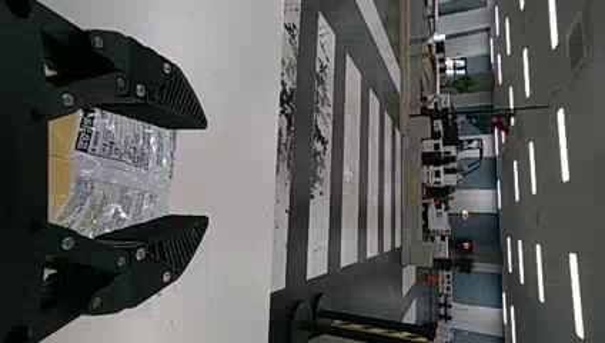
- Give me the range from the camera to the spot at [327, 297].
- 2.70m
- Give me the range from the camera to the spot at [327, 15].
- 2.87m
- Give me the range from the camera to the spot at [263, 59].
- 0.56m
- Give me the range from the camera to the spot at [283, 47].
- 2.13m
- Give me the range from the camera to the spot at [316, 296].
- 2.49m
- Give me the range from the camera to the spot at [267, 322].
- 0.54m
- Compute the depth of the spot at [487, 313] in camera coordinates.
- 11.92m
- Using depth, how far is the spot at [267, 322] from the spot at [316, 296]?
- 2.09m
